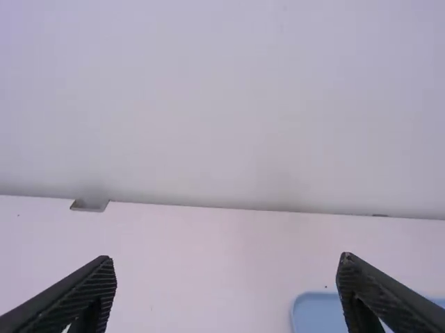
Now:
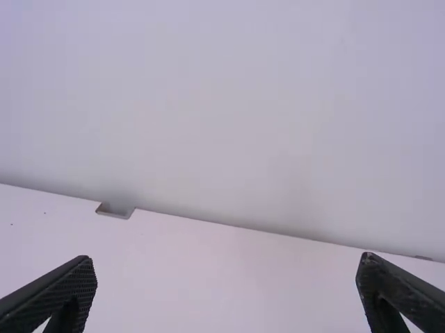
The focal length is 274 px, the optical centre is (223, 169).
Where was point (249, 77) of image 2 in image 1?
[200, 62]
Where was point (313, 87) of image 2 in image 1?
[259, 66]
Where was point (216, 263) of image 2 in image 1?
[190, 241]
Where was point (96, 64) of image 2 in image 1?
[51, 63]
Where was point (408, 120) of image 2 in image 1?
[348, 88]
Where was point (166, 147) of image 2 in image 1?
[131, 138]
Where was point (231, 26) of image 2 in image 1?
[176, 15]
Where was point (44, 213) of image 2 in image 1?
[18, 215]
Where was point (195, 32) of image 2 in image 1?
[143, 24]
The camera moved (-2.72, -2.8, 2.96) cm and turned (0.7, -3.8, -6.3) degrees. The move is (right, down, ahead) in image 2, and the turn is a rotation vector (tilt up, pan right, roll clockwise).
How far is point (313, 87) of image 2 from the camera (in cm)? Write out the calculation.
Same point in image 1: (259, 66)
Lens distortion: small
With the camera's turn undone = (259, 66) rotated by (-0.7, 3.8, 6.3) degrees = (288, 74)
Disparity in x = 288 − 313 = -25 px
Pixels from centre = 288 − 223 = 65 px
Depth = (focal length × move right − pixels from centre × move ahead) ÷ disparity = (274 × (-2.72) − 65 × 2.96) ÷ (-25) = (-745.28 − 192.4) ÷ (-25) = -937.68 ÷ (-25) = 37.5 cm
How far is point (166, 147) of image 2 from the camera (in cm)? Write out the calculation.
Same point in image 1: (131, 138)
Lens distortion: small
With the camera's turn undone = (131, 138) rotated by (-0.7, 3.8, 6.3) degrees = (155, 133)
Disparity in y = 133 − 147 = -14 px
Pixels from centre = 133 − 169 = -36 px
Depth = (focal length × move down − pixels from centre × move ahead) ÷ disparity = (274 × (-2.8) − (-36) × 2.96) ÷ (-14) = (-767.2 − (-106.56)) ÷ (-14) = -660.64 ÷ (-14) = 47.2 cm
